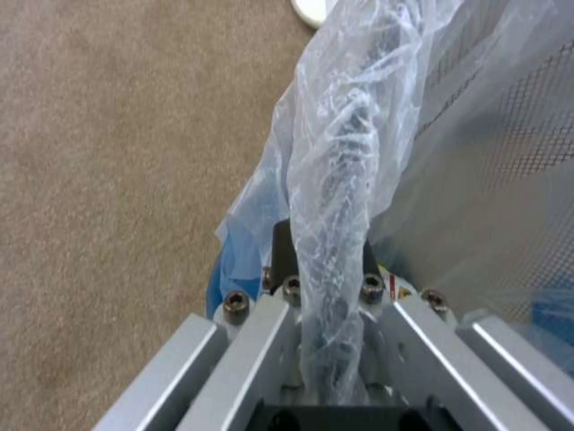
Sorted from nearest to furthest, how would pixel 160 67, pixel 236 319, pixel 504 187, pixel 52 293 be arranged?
1. pixel 236 319
2. pixel 504 187
3. pixel 52 293
4. pixel 160 67

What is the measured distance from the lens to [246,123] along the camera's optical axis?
44.9cm

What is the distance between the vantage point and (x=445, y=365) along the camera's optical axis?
2.68 inches

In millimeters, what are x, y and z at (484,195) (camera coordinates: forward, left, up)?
(203, -137, 12)

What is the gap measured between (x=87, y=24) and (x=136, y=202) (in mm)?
246

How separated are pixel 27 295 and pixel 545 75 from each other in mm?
488

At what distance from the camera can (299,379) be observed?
10.0cm

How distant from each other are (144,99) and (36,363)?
284 millimetres

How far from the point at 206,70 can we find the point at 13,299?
0.336 meters

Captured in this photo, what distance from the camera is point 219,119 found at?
1.454ft

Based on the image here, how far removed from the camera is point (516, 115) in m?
0.170

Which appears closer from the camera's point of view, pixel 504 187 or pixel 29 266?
pixel 504 187

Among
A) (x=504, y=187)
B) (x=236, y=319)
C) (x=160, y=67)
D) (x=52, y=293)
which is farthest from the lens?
(x=160, y=67)

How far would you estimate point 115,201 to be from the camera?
380 mm

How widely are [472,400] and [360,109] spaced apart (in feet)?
0.240

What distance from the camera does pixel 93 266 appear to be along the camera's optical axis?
13.90 inches

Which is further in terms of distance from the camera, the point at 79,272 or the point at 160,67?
the point at 160,67

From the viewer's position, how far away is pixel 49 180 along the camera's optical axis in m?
0.372

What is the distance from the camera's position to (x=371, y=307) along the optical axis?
0.102 metres

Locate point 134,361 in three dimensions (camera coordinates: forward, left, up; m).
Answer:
(0.332, 0.177, -0.124)

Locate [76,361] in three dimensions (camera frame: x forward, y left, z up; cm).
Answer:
(32.2, 23.7, -12.1)

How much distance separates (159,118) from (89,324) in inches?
8.87

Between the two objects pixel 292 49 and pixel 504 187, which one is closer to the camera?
pixel 504 187
